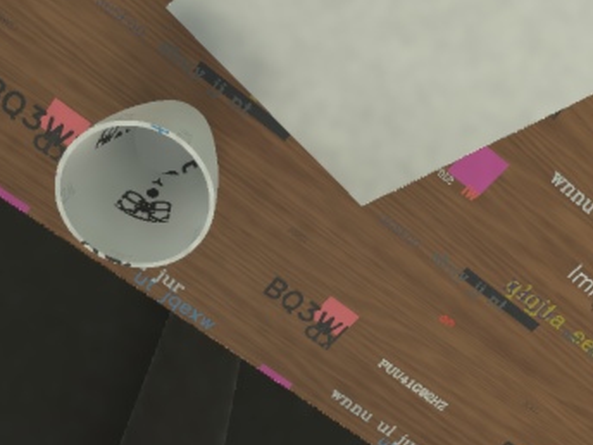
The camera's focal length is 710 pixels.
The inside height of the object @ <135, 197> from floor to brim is 7.3 cm.
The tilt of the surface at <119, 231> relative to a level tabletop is 83 degrees.
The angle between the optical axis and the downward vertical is 25 degrees.
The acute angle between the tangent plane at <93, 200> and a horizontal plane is 82 degrees.
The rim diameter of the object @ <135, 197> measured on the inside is 6.1 cm.
